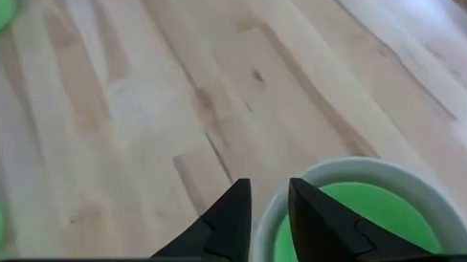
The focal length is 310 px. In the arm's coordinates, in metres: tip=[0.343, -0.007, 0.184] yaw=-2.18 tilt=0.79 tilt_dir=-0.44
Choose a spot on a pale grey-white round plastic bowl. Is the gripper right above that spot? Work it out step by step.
Pale grey-white round plastic bowl: at (365, 169)
Where the gripper would land: (291, 249)
Gap right in the picture ~ 0.060 m
Gap up in the picture ~ 0.052 m
Picture right, in the arm's axes = (cos(yaw), sin(yaw)) = (cos(-2.18), sin(-2.18)) = (-0.572, -0.820)
Picture up, in the arm's axes = (-sin(yaw), cos(yaw)) = (0.820, -0.572)
Move = gap right * picture right + gap up * picture up = 0.060 * (-0.572, -0.820) + 0.052 * (0.820, -0.572) = (0.008, -0.079) m
Target = tip + move = (0.343, -0.007) + (0.008, -0.079) = (0.351, -0.086) m
Distance to move = sqrt(0.008**2 + (-0.079)**2) = 0.079 m
Lined up (within 0.02 m)? 0.079 >= 0.02, so no
